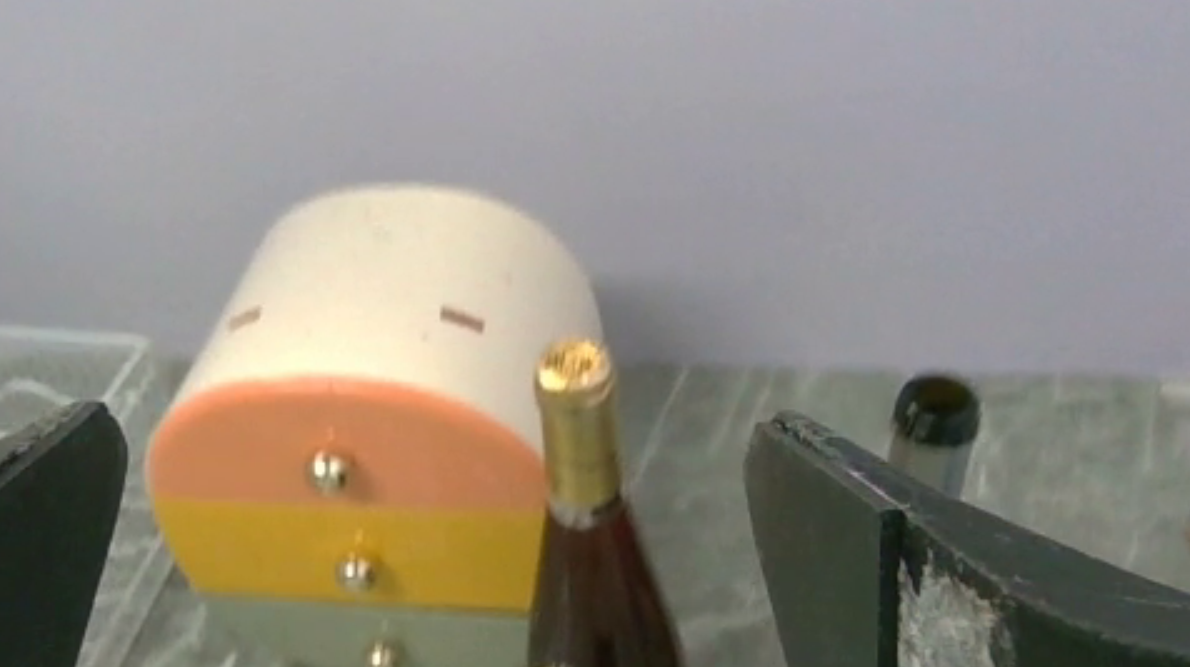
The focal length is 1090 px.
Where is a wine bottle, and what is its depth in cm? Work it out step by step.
Position in the image: (598, 615)
Edge pixels: (533, 604), (654, 574)
Apparent span = √((654 - 533)² + (604 - 574)²) = 125 px
Actual span ≈ 5.3 cm
Distance = focal length · actual span / apparent span = 1090 · 5.3 / 125 = 46.2 cm
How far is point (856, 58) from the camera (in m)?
0.656
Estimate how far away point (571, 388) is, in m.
0.371
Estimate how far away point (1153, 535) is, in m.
0.661
